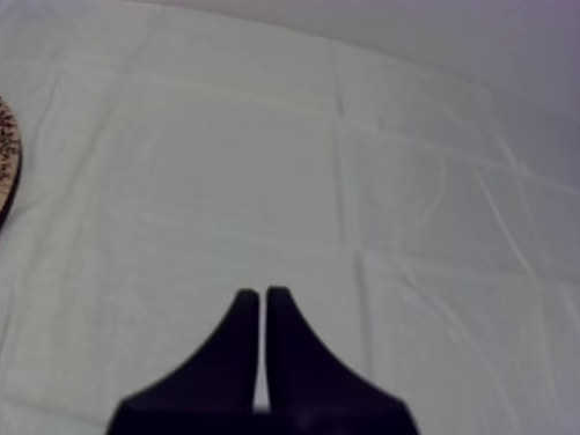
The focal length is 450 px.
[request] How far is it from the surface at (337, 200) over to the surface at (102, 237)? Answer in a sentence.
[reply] The direct distance between the surface at (337, 200) and the surface at (102, 237) works out to 0.199m.
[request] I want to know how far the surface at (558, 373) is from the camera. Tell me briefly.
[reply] The surface at (558, 373) sits 0.319m from the camera.
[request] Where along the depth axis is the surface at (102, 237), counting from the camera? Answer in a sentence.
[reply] The camera sees the surface at (102, 237) at a depth of 0.308m.
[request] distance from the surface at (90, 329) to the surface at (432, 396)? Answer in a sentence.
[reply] Measured in 3D, the distance from the surface at (90, 329) to the surface at (432, 396) is 0.232m.
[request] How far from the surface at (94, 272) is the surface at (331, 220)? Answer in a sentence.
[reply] The vector from the surface at (331, 220) to the surface at (94, 272) has a length of 0.194m.
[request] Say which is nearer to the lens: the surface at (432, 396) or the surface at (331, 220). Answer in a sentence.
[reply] Depth-wise, of the surface at (432, 396) and the surface at (331, 220), the nearer is the surface at (432, 396).
